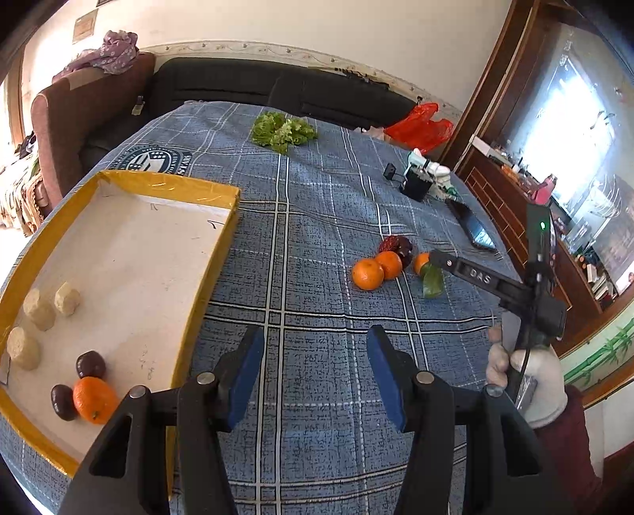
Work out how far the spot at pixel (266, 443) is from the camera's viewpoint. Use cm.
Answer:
Around 14.6 centimetres.
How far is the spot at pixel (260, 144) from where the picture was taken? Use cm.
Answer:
Around 43.1 centimetres.
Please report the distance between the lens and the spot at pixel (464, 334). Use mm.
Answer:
Around 269 millimetres.
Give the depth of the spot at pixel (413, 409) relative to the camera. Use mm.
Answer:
Around 62 millimetres.
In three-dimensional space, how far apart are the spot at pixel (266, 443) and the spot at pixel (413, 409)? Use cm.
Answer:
Around 14.0 centimetres.
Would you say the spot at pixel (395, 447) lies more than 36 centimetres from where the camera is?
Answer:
No.
